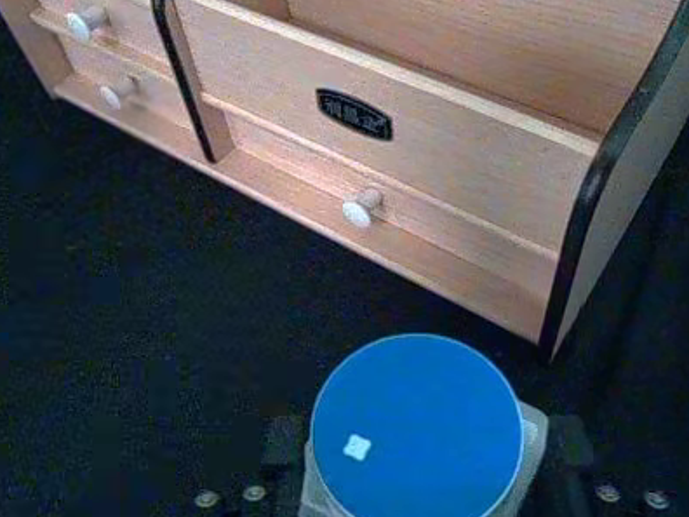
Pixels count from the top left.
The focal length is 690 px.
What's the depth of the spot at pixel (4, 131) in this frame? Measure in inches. 13.4 inches
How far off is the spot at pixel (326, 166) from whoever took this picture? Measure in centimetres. 26.4 centimetres
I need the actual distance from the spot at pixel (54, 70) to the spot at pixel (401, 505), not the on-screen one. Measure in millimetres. 289 millimetres
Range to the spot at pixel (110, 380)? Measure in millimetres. 256 millimetres
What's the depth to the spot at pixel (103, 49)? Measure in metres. 0.301 metres
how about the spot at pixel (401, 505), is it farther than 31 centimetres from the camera No
